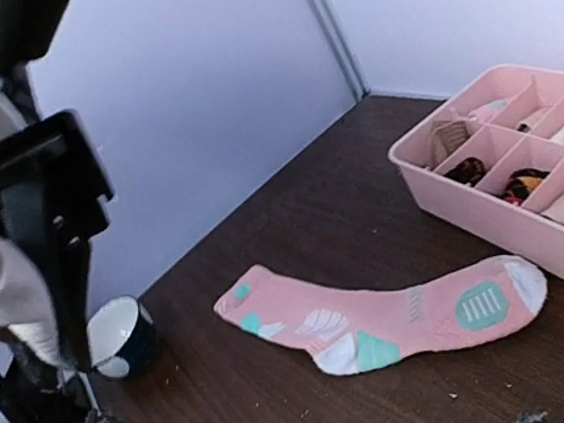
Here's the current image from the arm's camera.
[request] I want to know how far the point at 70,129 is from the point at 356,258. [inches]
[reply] 15.8 inches
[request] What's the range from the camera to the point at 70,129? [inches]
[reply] 7.0 inches
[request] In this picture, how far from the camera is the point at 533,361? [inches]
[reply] 12.5 inches
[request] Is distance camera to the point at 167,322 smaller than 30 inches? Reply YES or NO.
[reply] YES
